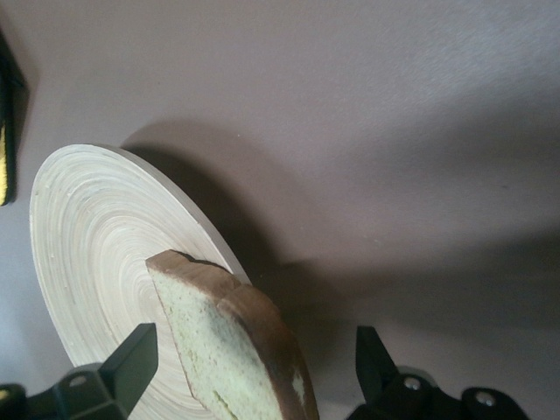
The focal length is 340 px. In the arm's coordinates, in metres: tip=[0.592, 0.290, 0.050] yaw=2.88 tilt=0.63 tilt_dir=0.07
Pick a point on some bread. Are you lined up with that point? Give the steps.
Bread: pixel (240, 354)
Spot straight below the gripper: (259, 334)
Error right in the picture ≈ -0.007 m
Error up in the picture ≈ -0.009 m
Picture right, in the arm's axes = (cos(yaw), sin(yaw)) = (cos(2.88), sin(2.88)) = (-0.966, 0.259)
Picture up, in the arm's axes = (-sin(yaw), cos(yaw)) = (-0.259, -0.966)
Move = error right * picture right + error up * picture up = -0.007 * (-0.966, 0.259) + (-0.009) * (-0.259, -0.966) = (0.009, 0.007) m
Target = tip + move = (0.592, 0.290) + (0.009, 0.007) = (0.601, 0.297) m
Distance to move = sqrt(0.009^2 + 0.007^2) = 0.011 m
Lined up (within 0.02 m)? 0.011 < 0.02, so yes
